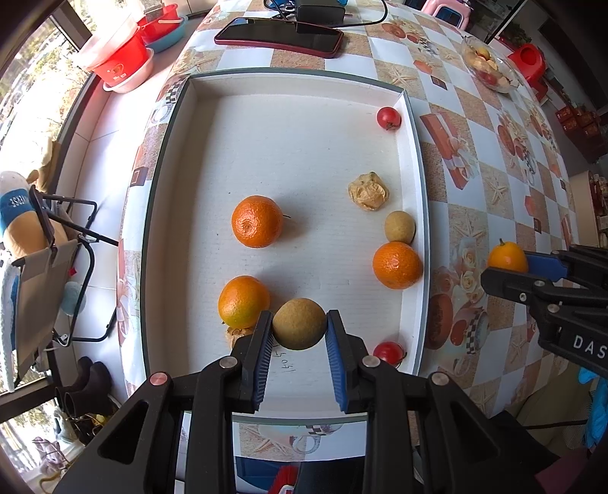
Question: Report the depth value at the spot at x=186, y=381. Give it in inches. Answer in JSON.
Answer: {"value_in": 2.8}

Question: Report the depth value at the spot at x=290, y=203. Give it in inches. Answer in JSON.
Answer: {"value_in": 7.1}

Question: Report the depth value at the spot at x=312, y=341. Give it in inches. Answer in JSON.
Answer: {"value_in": 4.2}

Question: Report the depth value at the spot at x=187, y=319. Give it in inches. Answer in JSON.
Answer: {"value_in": 6.7}

